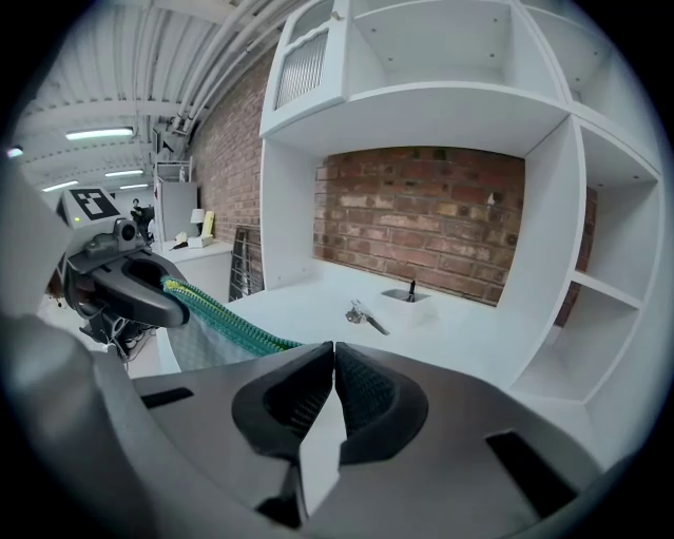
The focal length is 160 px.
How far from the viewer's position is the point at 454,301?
0.408 metres

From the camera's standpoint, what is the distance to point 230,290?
1.087 meters

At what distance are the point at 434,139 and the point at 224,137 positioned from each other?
6.205 feet

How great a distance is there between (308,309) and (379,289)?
0.802 ft

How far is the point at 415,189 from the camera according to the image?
0.470 metres

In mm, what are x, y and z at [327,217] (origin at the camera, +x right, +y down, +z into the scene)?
(-43, -232, 692)

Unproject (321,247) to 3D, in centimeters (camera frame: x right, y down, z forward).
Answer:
(-7.6, -10.6, 75.3)

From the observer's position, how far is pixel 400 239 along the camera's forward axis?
1.784ft

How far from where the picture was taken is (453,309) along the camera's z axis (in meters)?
0.412

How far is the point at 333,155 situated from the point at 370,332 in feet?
2.248

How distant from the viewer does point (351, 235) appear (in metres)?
0.648

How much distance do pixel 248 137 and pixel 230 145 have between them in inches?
14.92

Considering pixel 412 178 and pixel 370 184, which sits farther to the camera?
pixel 370 184

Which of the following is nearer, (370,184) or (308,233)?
(370,184)

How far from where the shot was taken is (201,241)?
1192 mm

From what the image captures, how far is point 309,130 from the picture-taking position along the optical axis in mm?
348

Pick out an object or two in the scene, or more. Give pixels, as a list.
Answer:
- green zipper band (226, 326)
